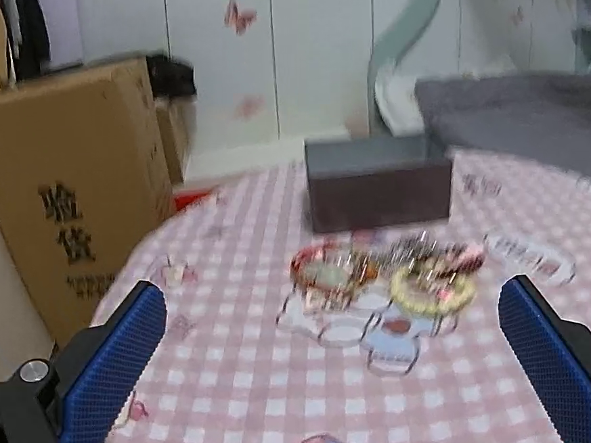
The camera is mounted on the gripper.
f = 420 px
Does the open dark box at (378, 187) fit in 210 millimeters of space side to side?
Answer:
Yes
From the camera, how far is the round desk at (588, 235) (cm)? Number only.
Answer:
36.0
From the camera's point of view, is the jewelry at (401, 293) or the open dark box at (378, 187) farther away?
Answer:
open dark box
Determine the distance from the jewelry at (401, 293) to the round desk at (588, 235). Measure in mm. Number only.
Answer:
209
